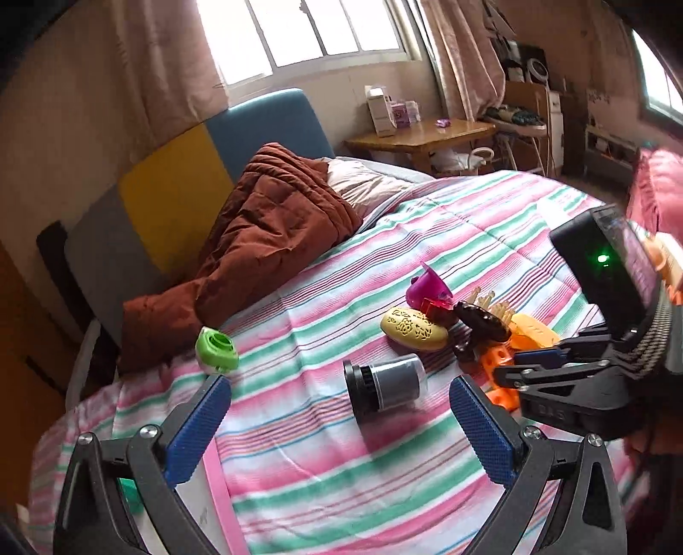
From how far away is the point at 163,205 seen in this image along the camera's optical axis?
69.3 cm

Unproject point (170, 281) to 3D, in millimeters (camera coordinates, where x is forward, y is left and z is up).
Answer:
(795, 598, 59)

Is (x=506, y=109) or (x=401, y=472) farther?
(x=506, y=109)

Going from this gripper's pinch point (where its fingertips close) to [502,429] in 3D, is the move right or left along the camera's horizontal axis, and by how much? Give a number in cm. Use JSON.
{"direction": "right", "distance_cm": 5.4}

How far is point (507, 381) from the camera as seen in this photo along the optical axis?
0.526 ft

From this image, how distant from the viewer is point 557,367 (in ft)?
0.481

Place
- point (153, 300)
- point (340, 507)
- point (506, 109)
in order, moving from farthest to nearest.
point (506, 109) → point (153, 300) → point (340, 507)

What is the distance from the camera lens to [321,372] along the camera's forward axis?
27.2 centimetres

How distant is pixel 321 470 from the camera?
0.632ft

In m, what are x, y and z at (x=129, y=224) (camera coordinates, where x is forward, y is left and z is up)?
(0.661, 0.718, 0.255)

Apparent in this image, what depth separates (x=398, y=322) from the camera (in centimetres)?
26.2

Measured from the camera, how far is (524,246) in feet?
1.028

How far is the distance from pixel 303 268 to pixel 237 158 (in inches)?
23.28

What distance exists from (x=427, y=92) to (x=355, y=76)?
0.479 meters

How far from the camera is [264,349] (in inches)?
12.64

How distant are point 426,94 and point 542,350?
162.4 cm

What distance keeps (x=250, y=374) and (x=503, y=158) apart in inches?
72.11

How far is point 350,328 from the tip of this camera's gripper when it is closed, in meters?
0.178

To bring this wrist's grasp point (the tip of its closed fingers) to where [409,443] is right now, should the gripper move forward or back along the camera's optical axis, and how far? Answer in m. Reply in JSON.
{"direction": "forward", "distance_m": 0.061}

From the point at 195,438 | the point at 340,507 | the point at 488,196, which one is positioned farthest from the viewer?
the point at 488,196

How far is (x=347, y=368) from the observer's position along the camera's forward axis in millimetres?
214

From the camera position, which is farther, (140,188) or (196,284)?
(140,188)

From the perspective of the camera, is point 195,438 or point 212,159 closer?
point 195,438

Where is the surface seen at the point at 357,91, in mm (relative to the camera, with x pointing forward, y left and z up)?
(1022, -95, 1048)

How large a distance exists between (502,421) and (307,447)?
0.191 metres

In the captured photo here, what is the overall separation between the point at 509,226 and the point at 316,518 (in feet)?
1.527

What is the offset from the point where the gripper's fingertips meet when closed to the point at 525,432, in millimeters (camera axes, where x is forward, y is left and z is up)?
(-69, -62, -9)
